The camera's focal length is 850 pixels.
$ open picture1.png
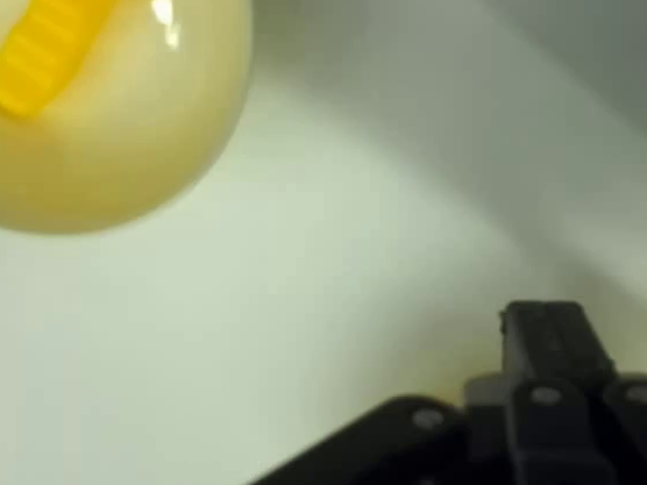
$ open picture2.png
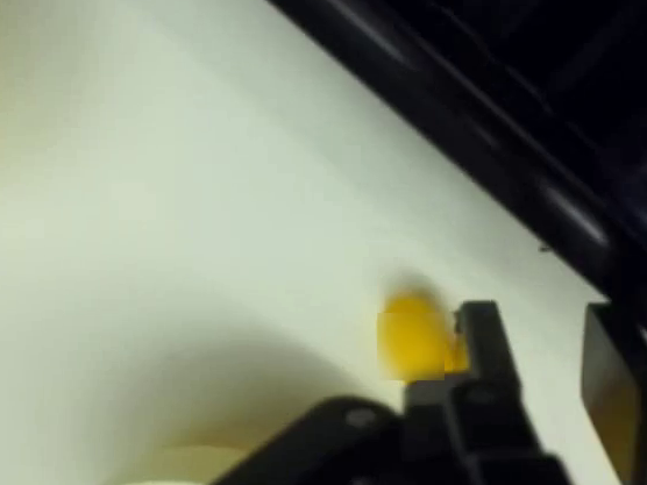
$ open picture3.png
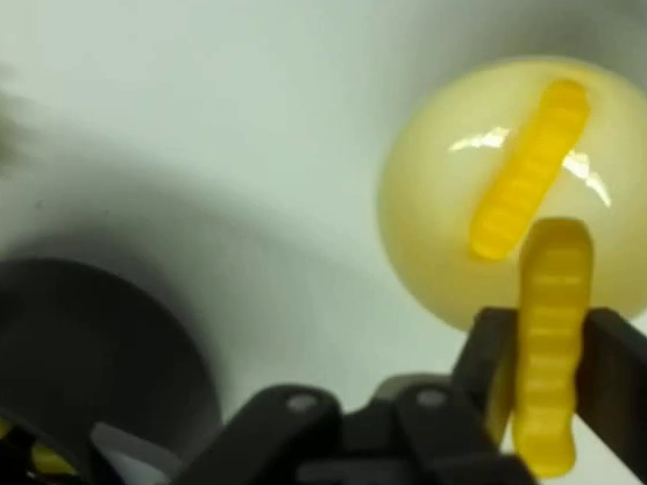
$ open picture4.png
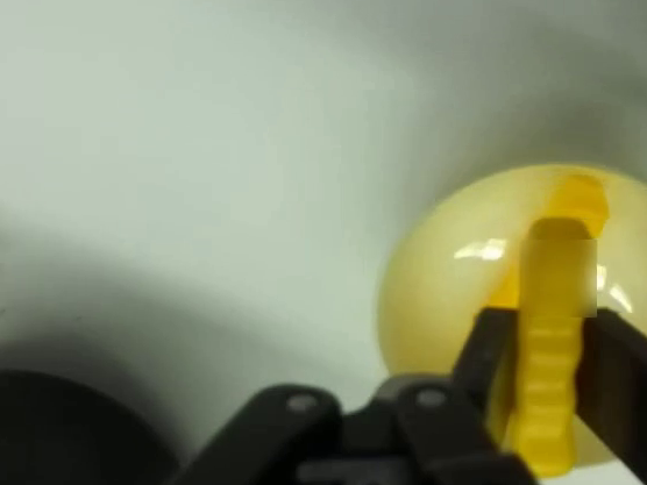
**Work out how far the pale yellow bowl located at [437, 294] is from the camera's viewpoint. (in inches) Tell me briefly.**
Roughly 8.1 inches from the viewpoint.

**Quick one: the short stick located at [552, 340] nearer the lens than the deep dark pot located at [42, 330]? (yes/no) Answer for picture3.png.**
Yes

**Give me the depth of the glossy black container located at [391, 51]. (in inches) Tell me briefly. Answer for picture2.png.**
It's roughly 5.8 inches from the lens.

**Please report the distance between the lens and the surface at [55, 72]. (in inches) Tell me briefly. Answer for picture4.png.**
Maybe 8.9 inches.

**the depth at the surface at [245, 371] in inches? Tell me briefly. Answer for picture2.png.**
Maybe 8.5 inches.

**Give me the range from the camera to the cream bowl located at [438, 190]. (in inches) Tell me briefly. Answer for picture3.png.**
The depth is 9.5 inches.

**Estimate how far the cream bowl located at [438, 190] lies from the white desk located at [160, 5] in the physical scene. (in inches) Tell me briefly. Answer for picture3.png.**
Straight line: 3.7 inches.

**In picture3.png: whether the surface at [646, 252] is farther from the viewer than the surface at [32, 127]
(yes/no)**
No

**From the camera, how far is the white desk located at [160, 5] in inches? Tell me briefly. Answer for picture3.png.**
The depth is 9.7 inches.

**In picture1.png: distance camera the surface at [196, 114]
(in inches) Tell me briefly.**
I'd estimate 6.5 inches.

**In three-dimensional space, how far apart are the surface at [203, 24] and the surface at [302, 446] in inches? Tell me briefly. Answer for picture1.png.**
Approximately 4.3 inches.

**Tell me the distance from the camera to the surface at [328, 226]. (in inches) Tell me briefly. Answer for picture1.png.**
Maybe 7.5 inches.

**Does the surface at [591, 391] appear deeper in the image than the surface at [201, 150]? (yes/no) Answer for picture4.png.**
No

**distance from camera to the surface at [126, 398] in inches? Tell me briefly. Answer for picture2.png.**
The surface at [126, 398] sits about 8.9 inches away.

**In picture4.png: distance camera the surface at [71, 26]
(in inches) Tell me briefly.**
8.7 inches.

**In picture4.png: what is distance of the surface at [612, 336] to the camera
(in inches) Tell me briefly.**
The depth is 5.7 inches.

